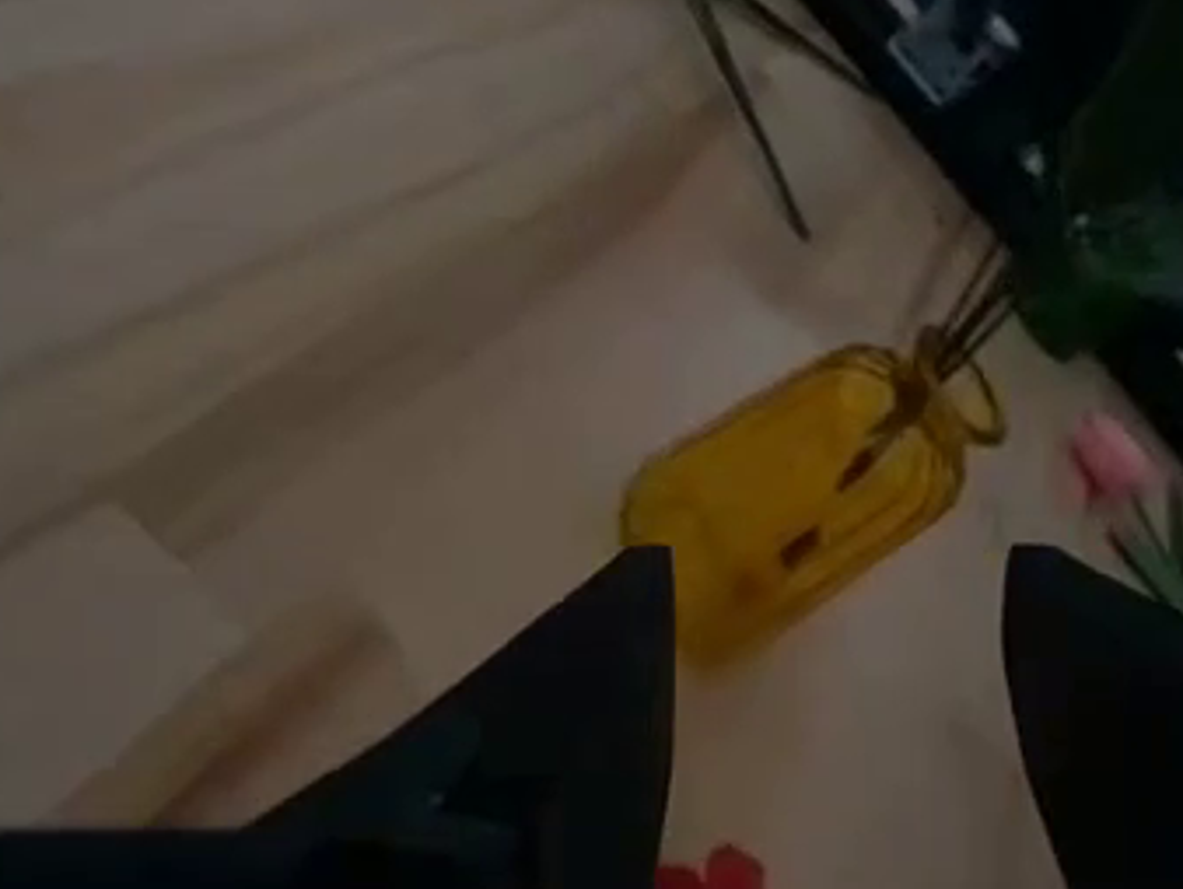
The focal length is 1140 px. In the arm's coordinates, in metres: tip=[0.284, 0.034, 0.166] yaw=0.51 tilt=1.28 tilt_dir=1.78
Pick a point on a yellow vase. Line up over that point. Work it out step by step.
Yellow vase: pixel (782, 498)
Spot straight below the gripper: below the picture
Error right in the picture ~ 0.101 m
Error up in the picture ~ 0.140 m
Picture right, in the arm's axes = (cos(yaw), sin(yaw)) = (cos(0.51), sin(0.51)) = (0.873, 0.488)
Picture up, in the arm's axes = (-sin(yaw), cos(yaw)) = (-0.488, 0.873)
Move = error right * picture right + error up * picture up = 0.101 * (0.873, 0.488) + 0.140 * (-0.488, 0.873) = (0.020, 0.172) m
Goal = tip + move = (0.284, 0.034) + (0.020, 0.172) = (0.304, 0.206) m
Length of the move = sqrt(0.020**2 + 0.172**2) = 0.173 m
Lined up already (within 0.02 m)? 0.173 >= 0.02, so no
